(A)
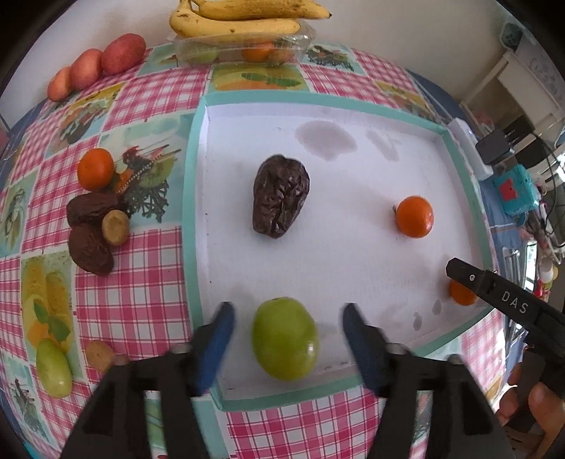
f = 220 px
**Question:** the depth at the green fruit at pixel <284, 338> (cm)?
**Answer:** 10.8

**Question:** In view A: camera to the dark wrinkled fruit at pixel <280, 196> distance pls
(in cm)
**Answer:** 13.4

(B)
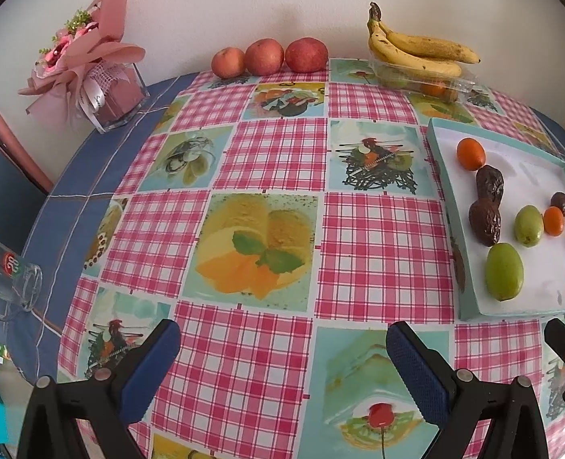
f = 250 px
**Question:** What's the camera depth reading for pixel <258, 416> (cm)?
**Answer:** 14.7

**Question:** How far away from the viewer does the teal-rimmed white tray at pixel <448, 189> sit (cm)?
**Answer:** 20.3

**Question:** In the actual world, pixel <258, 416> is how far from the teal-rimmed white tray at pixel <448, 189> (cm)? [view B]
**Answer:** 26.4

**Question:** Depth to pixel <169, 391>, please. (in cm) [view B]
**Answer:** 16.2

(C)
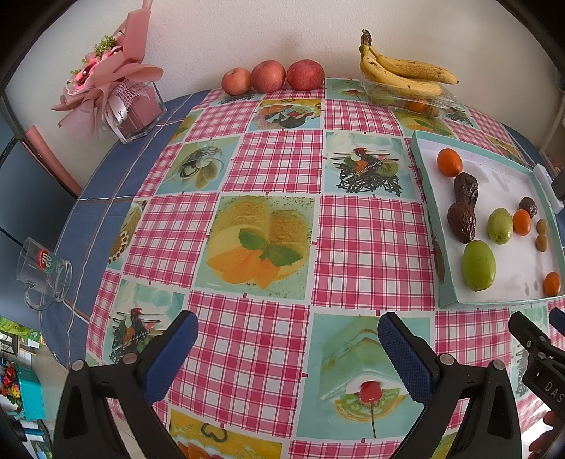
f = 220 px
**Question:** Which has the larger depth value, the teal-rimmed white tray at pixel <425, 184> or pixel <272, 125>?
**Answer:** pixel <272, 125>

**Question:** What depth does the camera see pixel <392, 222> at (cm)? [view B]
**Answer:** 21.9

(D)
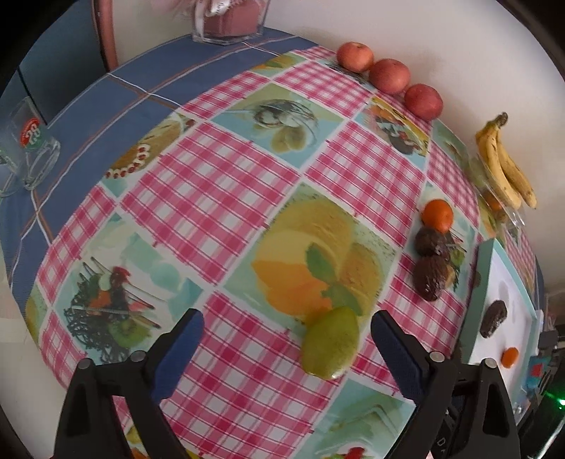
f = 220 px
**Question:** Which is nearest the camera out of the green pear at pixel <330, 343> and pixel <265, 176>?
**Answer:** green pear at pixel <330, 343>

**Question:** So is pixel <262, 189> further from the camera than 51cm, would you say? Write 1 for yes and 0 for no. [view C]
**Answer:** 0

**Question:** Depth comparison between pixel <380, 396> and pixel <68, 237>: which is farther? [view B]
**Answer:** pixel <68, 237>

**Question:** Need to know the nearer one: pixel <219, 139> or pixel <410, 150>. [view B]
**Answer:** pixel <410, 150>

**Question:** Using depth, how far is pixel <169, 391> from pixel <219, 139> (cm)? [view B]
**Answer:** 30.7

